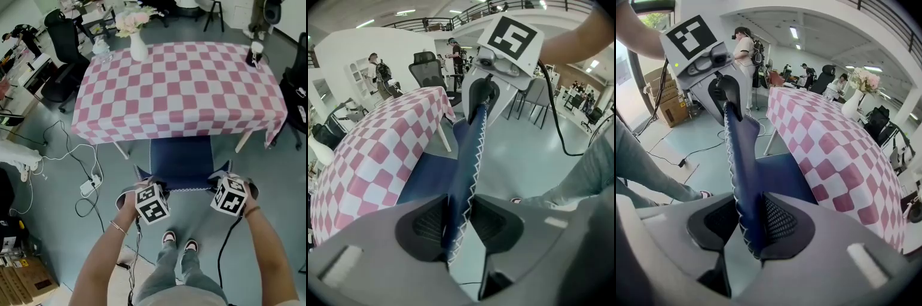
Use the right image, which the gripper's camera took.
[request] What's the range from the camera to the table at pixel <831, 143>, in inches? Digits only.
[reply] 11.8
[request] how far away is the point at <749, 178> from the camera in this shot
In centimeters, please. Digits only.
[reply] 11.3
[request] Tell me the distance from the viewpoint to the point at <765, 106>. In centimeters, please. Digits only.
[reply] 203.0
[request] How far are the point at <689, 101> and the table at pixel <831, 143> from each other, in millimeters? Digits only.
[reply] 2306
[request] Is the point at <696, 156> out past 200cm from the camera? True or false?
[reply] false
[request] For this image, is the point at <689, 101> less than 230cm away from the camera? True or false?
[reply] true
